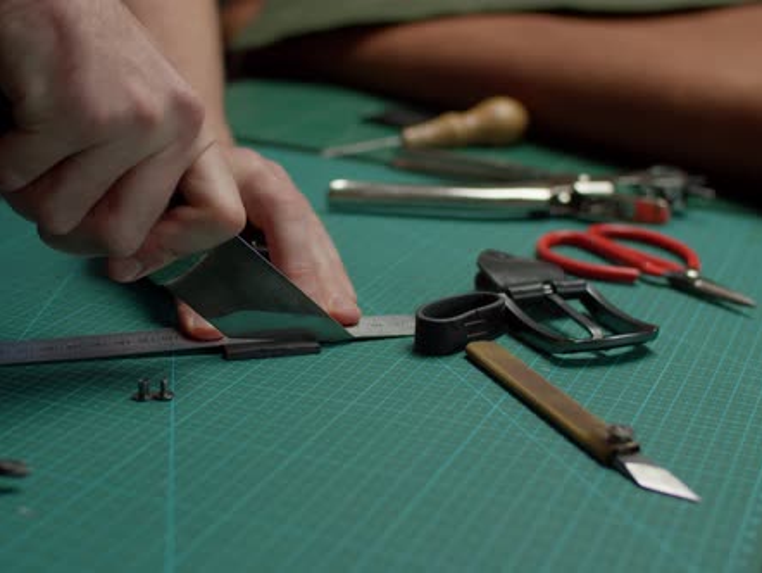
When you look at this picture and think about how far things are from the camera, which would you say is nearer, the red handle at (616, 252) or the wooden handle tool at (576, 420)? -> wooden handle tool
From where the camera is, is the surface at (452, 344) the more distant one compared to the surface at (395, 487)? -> yes
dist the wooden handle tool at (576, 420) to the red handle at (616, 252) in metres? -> 0.196
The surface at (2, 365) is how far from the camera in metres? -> 0.624
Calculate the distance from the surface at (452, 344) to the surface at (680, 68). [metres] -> 0.347
